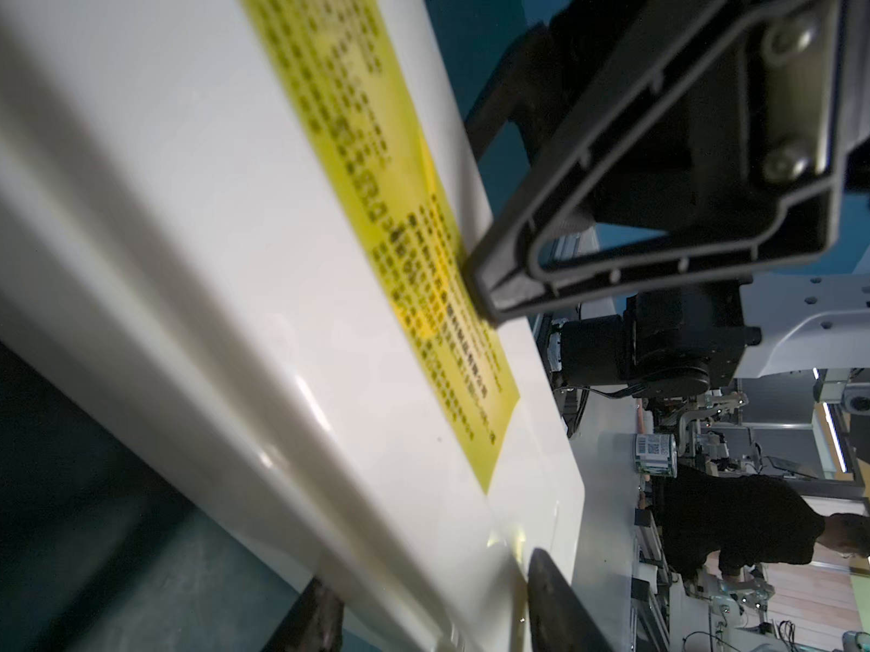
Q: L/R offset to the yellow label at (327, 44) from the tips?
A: 1.6 cm to the left
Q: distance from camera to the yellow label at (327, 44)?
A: around 5.4 cm
